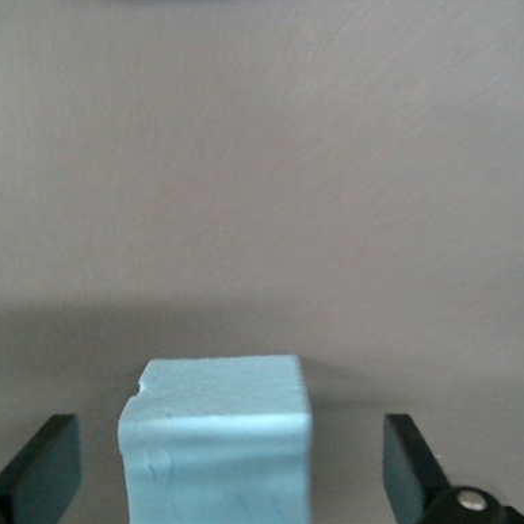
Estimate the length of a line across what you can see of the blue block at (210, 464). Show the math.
Real span ≈ 5.5 cm
Endpoints: (124, 466), (311, 462)
Apparent span = √((311 - 124)² + (466 - 462)²) = 187 px
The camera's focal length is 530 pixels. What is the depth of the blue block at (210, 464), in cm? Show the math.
Depth = focal length · real span / apparent span = 530 · 5.5 / 187 = 15.6 cm
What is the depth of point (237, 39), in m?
0.200
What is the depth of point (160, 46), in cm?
19.9
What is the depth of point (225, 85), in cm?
20.1
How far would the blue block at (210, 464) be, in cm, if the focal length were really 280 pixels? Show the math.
Depth = focal length · real span / apparent span = 280 · 5.5 / 187 = 8.2 cm
